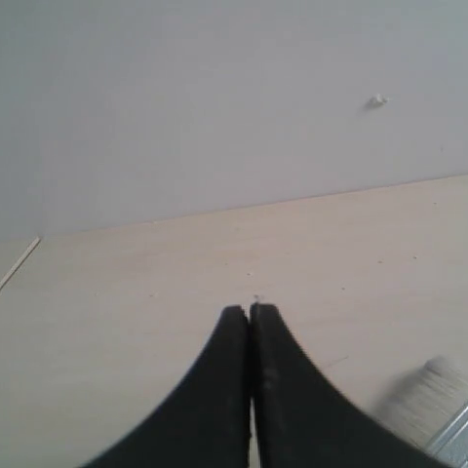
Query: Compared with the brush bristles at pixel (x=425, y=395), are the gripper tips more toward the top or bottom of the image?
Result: Top
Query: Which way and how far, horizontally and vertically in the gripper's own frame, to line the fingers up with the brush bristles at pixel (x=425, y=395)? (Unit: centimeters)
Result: Right 13 cm and down 18 cm
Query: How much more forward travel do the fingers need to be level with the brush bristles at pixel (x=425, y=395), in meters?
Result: Around 0.18 m
